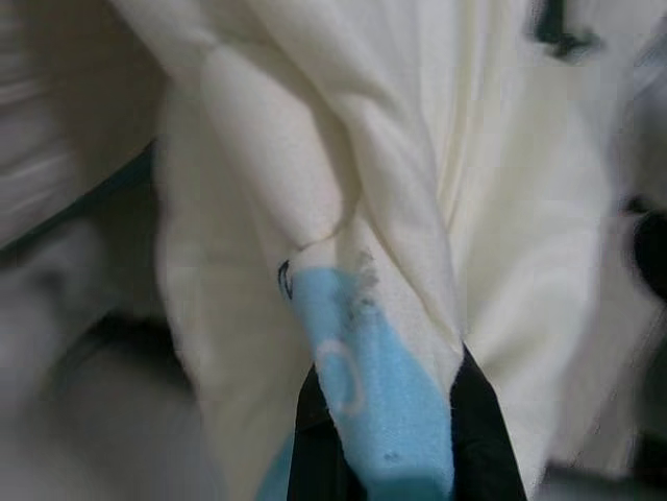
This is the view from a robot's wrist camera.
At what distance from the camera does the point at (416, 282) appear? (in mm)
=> about 69 mm
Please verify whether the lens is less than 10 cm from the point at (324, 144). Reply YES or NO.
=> YES
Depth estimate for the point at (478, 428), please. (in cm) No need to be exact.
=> about 6 cm
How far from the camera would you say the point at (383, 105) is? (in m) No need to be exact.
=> about 0.07 m
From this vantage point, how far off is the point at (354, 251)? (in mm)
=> about 68 mm
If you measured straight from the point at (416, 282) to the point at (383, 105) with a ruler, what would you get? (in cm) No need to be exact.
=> about 3 cm
